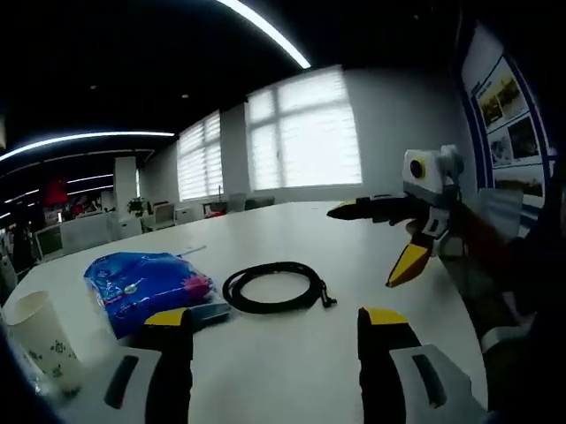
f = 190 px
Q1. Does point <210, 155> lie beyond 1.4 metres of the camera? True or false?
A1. true

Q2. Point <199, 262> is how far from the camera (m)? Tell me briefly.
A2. In this image, the depth of point <199, 262> is roughly 0.40 metres.

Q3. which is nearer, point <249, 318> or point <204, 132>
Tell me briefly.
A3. Of point <204, 132> and point <249, 318>, the one nearer the lens is point <249, 318>.

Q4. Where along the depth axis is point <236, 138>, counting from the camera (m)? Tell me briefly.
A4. The estimated depth of point <236, 138> from the camera is 2.93 metres.

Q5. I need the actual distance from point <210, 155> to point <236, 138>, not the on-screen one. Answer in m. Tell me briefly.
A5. distance from point <210, 155> to point <236, 138> is roughly 0.81 metres

